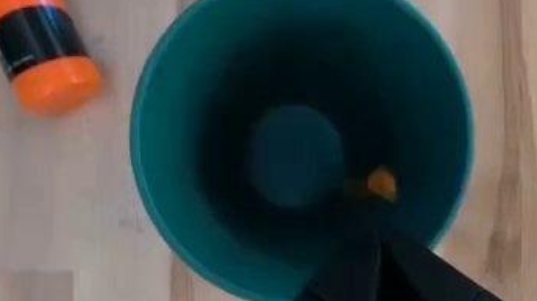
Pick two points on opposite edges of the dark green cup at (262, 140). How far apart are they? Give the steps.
Real span ~ 8.5 cm
Edges: (139, 191), (455, 62)
Span in the image = sqrt((455 - 139)**2 + (191 - 62)**2) = 341 px
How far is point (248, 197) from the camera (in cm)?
23.5
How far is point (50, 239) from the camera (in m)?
0.231
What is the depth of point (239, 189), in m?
0.228
